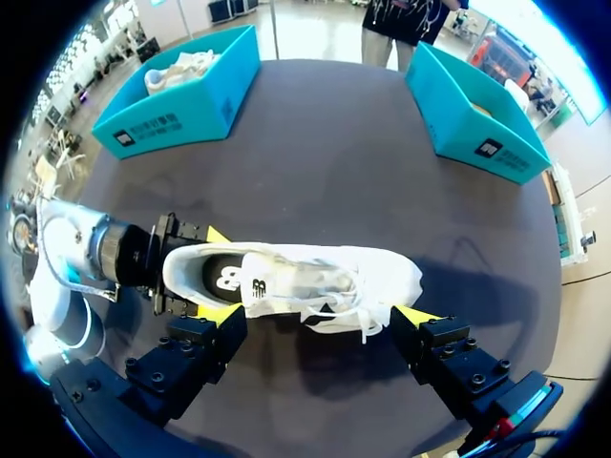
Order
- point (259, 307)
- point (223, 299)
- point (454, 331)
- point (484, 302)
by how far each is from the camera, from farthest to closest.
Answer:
point (484, 302) > point (223, 299) > point (259, 307) > point (454, 331)

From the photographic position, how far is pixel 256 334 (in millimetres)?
241

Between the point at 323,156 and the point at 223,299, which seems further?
the point at 323,156

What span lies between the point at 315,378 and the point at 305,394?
0.110 feet

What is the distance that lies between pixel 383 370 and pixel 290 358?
0.136 metres

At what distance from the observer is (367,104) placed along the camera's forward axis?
0.356 m

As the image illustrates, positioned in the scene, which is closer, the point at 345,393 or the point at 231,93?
the point at 345,393

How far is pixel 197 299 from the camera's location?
166mm

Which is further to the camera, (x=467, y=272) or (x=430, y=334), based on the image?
(x=467, y=272)

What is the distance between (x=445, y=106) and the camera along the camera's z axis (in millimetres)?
267

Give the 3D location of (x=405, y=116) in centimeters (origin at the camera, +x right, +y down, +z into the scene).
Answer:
(18.8, -25.7, 35.5)

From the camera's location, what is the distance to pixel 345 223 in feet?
0.940

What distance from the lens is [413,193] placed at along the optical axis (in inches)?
12.06

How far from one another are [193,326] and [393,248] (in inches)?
10.65

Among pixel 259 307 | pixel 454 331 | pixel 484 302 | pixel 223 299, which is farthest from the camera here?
pixel 484 302

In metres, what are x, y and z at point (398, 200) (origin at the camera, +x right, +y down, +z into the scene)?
(0.127, -0.054, 0.301)

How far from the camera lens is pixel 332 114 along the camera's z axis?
0.341m

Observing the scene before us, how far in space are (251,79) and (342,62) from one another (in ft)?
0.839

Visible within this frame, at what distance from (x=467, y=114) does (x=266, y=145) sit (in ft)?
1.144

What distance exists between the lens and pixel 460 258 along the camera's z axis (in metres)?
0.283

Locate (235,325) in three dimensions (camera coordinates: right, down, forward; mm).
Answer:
(-42, 46, 88)

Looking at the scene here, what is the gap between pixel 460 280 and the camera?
10.76 inches

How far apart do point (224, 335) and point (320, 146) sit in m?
0.315
